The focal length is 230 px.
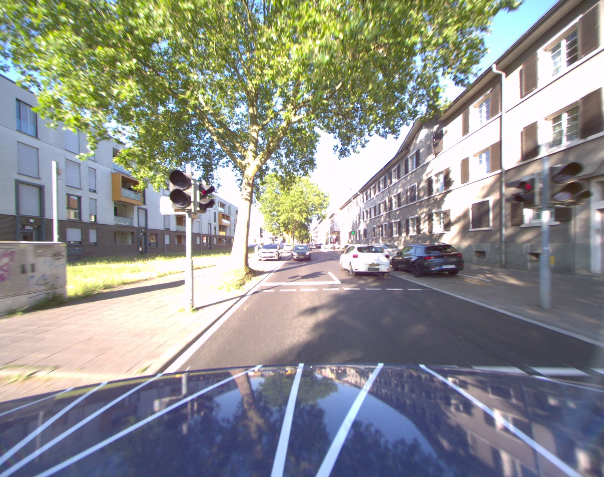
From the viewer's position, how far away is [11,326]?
4.39 m

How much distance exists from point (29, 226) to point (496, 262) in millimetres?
30148

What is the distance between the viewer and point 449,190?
15642mm

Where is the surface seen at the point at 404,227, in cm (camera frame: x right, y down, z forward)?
(990, -102, 2266)

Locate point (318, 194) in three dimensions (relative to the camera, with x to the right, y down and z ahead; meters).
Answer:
(3.83, -9.79, 52.45)

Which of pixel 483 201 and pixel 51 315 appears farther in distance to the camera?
pixel 483 201

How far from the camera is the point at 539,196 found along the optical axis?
502cm

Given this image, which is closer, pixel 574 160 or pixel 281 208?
pixel 574 160

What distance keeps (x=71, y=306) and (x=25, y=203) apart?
731 inches

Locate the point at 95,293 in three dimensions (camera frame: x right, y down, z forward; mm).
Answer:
(-6010, 1608, 6808)

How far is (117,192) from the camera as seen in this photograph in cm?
2460

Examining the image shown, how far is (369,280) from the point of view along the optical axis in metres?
10.4

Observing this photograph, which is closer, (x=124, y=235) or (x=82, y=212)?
(x=82, y=212)

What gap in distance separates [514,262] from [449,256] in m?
4.35

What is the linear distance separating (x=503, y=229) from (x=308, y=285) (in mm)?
10076

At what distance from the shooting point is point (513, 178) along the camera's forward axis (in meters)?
10.9

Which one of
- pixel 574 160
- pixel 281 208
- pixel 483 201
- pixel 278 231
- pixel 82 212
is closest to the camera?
pixel 574 160

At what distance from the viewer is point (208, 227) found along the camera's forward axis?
49.4m

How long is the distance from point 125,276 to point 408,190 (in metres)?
21.7

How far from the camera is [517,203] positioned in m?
5.22

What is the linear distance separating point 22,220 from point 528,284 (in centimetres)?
2909

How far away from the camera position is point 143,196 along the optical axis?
2981cm

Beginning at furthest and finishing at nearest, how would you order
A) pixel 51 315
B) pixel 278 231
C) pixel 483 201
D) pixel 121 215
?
pixel 278 231 > pixel 121 215 > pixel 483 201 > pixel 51 315
